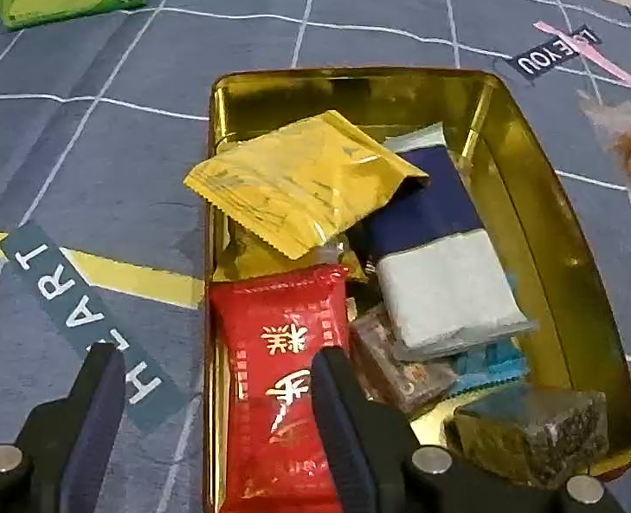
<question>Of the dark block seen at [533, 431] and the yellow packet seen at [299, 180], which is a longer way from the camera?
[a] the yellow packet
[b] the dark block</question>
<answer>[a]</answer>
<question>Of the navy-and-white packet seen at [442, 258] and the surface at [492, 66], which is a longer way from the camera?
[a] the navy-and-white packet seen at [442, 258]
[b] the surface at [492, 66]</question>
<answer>[b]</answer>
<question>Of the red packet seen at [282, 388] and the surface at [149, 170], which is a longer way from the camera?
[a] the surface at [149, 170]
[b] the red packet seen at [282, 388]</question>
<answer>[a]</answer>
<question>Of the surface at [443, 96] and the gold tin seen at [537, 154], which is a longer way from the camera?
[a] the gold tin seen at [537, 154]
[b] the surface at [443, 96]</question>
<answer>[b]</answer>
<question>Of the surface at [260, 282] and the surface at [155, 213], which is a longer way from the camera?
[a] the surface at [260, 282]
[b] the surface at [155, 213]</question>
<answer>[b]</answer>
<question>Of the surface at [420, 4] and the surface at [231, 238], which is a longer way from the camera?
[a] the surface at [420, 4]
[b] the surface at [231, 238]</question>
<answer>[a]</answer>
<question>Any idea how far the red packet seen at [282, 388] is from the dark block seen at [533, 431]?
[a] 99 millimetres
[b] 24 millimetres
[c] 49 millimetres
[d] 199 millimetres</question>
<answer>[a]</answer>
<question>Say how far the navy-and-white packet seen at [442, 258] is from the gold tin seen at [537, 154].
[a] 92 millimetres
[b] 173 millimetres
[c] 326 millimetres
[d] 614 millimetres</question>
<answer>[a]</answer>
